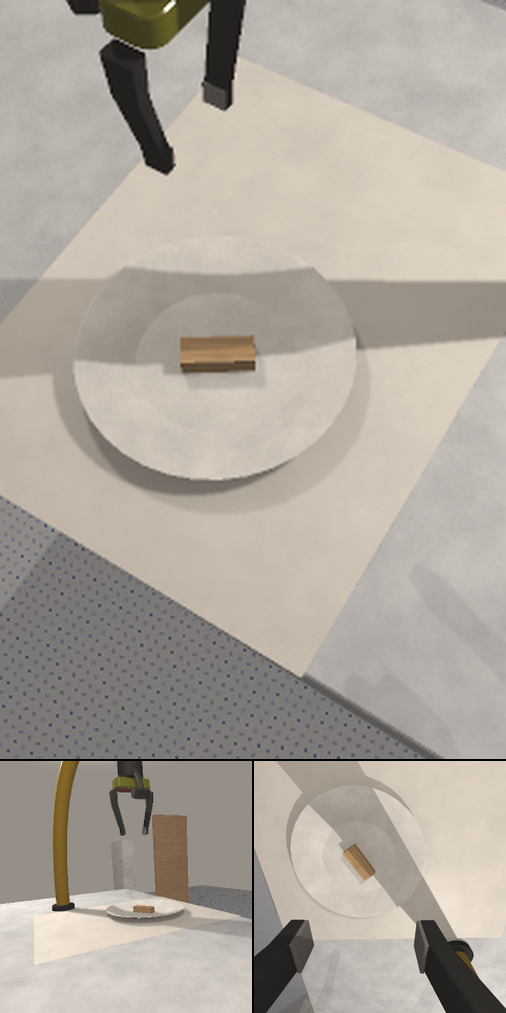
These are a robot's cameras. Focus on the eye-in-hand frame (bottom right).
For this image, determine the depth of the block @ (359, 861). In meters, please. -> 0.331 meters
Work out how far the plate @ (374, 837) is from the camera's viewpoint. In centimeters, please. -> 32.8 centimeters
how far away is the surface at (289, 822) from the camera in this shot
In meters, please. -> 0.322 meters
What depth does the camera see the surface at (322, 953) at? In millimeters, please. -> 473 millimeters
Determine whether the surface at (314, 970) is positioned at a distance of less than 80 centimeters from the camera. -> Yes
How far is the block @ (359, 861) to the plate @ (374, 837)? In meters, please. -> 0.054 meters
